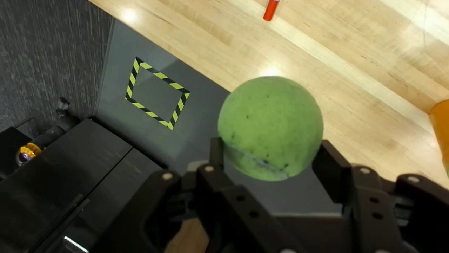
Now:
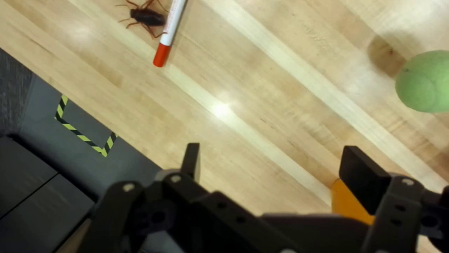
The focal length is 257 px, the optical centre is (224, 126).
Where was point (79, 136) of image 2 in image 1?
[147, 113]
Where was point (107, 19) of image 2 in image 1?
out of view
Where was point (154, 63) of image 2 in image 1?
[264, 18]
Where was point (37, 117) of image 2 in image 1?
[111, 99]
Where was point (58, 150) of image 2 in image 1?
[130, 128]
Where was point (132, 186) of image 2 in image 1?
on the gripper
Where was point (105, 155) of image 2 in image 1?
[171, 128]
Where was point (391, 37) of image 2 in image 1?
out of view
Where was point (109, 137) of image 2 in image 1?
[174, 112]
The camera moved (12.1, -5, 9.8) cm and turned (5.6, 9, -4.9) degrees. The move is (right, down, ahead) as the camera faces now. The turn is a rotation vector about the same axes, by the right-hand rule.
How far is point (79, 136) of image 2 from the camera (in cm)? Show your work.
Match in image 1: (147, 113)
Lens distortion: small
With the camera's turn undone = (147, 113) rotated by (-5.6, -9, 4.9) degrees = (101, 129)
Shift in x = 101 - 79 = 22 px
Pixels from centre = 101 - 224 = -123 px
Depth = (focal length * move right - pixels from centre * move ahead) / shift = (257 * 12.1 - (-123) * 9.8) / 22 = (3109.7 - (-1205.4)) / 22 = 4315.1 / 22 = 196.1 cm
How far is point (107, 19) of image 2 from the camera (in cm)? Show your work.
Match in image 1: out of view, so can't triangulate
Depth by eye ~ 40.0 cm
